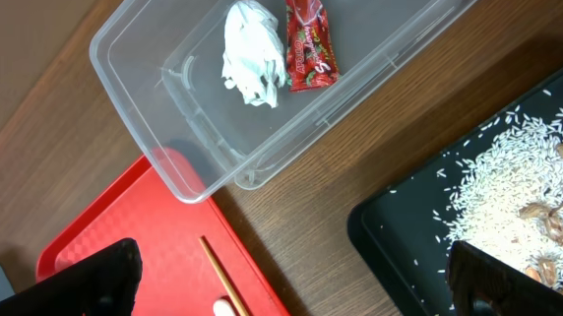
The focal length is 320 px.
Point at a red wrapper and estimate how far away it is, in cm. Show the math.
Pixel: (312, 66)
Opposite edges: (287, 26), (327, 20)
Apparent size = sqrt((327 - 287)**2 + (26 - 20)**2) = 40 px
Actual size ~ 4.0 cm
Distance = focal length * actual size / apparent size = 320 * 4.0 / 40 = 32.0 cm
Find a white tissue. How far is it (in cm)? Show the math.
Pixel: (253, 51)
Opposite edges: (254, 1), (254, 104)
Apparent size = 104 - 1 = 103 px
Actual size ~ 10.3 cm
Distance = focal length * actual size / apparent size = 320 * 10.3 / 103 = 32.0 cm
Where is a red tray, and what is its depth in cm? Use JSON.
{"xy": [137, 212], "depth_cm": 39.5}
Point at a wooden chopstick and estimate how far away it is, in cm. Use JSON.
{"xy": [229, 287], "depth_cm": 35.3}
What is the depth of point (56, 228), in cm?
44.2
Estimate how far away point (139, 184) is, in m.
0.393
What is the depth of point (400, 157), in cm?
30.6
